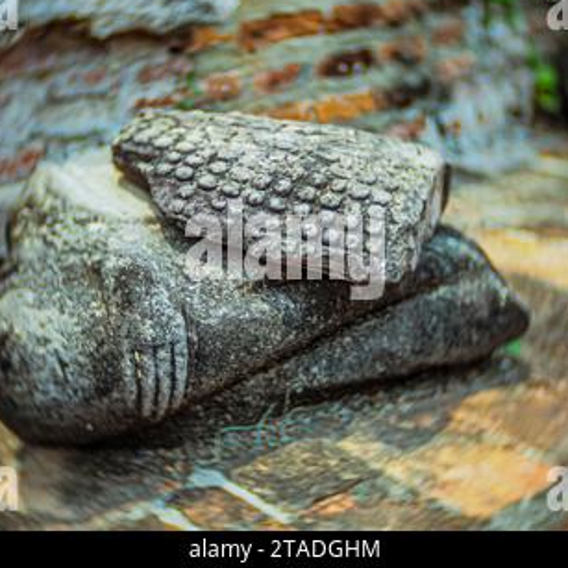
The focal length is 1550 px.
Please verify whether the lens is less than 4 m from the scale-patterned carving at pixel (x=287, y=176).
Yes

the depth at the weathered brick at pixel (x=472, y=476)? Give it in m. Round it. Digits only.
2.08

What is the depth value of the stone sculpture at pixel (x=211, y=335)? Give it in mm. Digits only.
2071

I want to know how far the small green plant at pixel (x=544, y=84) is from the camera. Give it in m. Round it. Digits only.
2.66

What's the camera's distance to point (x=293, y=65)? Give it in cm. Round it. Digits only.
228

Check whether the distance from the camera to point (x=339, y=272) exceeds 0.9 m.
Yes

